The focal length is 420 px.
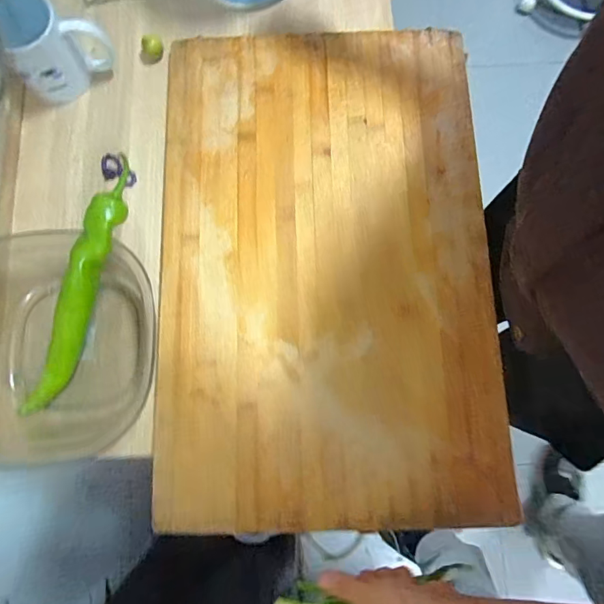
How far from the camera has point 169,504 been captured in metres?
0.437

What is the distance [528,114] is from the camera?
1.412 m

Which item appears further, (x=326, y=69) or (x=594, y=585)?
(x=594, y=585)

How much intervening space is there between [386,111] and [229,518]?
1.557ft

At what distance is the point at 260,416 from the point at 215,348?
84 mm

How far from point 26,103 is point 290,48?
32.4cm

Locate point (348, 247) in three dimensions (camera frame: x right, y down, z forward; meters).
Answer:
(0.052, -0.062, 0.473)

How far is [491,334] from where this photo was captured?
0.459 meters

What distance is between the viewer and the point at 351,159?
1.596 feet

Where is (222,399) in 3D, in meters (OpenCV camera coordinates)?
(-0.083, 0.101, 0.450)

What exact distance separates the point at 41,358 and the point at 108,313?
0.105 metres

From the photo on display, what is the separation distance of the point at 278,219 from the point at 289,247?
35mm

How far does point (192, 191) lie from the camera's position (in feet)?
1.565

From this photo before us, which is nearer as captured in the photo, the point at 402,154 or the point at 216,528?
the point at 216,528

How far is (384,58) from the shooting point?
0.502 meters

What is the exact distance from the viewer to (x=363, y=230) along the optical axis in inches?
18.66

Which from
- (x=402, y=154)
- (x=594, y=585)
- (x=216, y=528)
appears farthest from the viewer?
(x=594, y=585)

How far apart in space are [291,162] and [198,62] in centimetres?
17.7

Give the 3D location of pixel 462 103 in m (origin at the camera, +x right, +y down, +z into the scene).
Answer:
(0.192, -0.237, 0.494)

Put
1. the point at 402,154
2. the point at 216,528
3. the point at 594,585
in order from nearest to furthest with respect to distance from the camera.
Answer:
the point at 216,528 < the point at 402,154 < the point at 594,585

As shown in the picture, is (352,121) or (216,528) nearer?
(216,528)

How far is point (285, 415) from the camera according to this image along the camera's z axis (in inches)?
17.79

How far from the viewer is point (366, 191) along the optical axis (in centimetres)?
48.0
